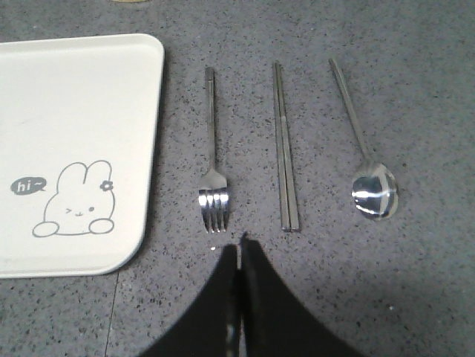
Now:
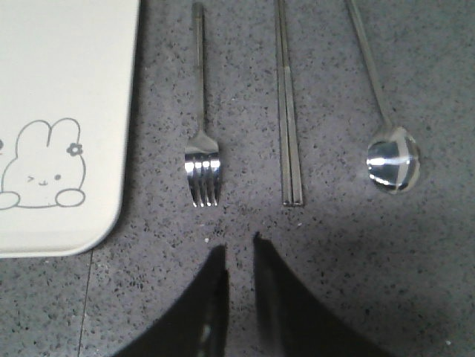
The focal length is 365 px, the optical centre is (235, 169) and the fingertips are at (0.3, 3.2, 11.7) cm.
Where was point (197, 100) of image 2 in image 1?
[209, 144]
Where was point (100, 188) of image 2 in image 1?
[127, 217]
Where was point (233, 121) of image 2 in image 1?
[239, 161]
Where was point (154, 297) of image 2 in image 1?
[171, 312]
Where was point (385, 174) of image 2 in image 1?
[369, 205]
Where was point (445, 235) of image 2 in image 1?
[423, 255]
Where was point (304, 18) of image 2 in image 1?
[297, 78]
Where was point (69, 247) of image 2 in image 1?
[99, 267]
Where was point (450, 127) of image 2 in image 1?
[422, 164]
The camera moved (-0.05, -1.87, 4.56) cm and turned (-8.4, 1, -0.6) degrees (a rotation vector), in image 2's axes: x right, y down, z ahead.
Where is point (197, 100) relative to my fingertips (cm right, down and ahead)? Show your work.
In image 1: (209, 144)
Lens distortion: small, but there's too little parallax to triangulate reliably
Depth ≈ 28.4 cm
Right of the camera = (x − centre x) × depth ÷ focal length = (197 − 235) × 28.4 ÷ 365 = -3.0 cm
Down from the camera = (y − centre y) × depth ÷ focal length = (100 − 169) × 28.4 ÷ 365 = -5.4 cm
Offset = (right, down, depth) − fingertips = (-3.0, -5.4, 28.4) − (0.3, 3.2, 11.7) = (-3.3, -8.6, 16.7) cm
If I closed now, would that point be between the fingertips? no
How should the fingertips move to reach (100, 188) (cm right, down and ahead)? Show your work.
In image 1: (127, 217)
Lens distortion: small
With the camera's turn undone = (127, 217) rotated by (8.4, -1, 0.6) degrees = (121, 162)
Shift in y = 162 − 188 = -26 px
Pixels from centre = 162 − 169 = -7 px
Depth = (focal length × move down − pixels from centre × move ahead) ÷ shift = (365 × (-1.87) − (-7) × 4.56) ÷ (-26) = (-682.55 − (-31.92)) ÷ (-26) = -650.63 ÷ (-26) = 25.0 cm
Right of the camera = (x − centre x) × depth ÷ focal length = (100 − 235) × 25.0 ÷ 365 = -9.2 cm
Down from the camera = (y − centre y) × depth ÷ focal length = (188 − 169) × 25.0 ÷ 365 = 1.3 cm
Offset = (right, down, depth) − fingertips = (-9.2, 1.3, 25.0) − (0.3, 3.2, 11.7) = (-9.5, -1.9, 13.3) cm
If I closed now, would that point be between the fingertips? no
